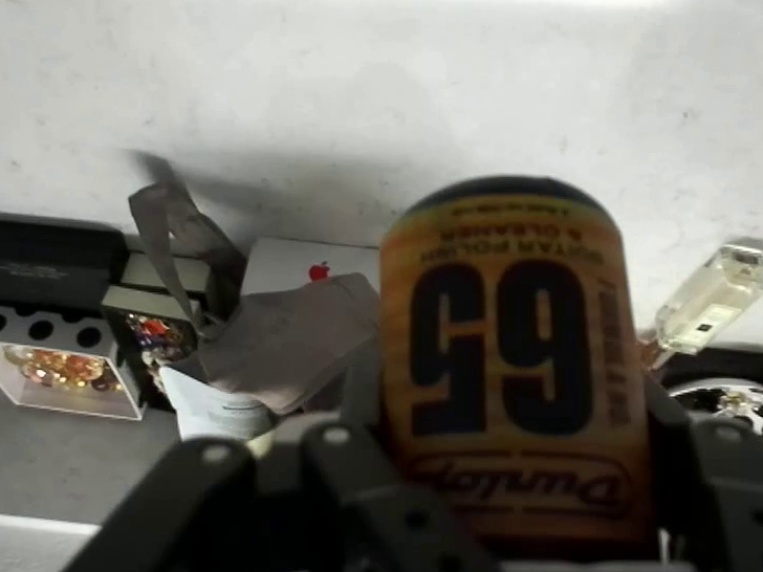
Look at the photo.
The distance between the lens and the bottle is 13.0 cm.
The estimated length of the bottle is 6.7 cm.
To fit around the bottle, the fingers should spread 4.6 cm.
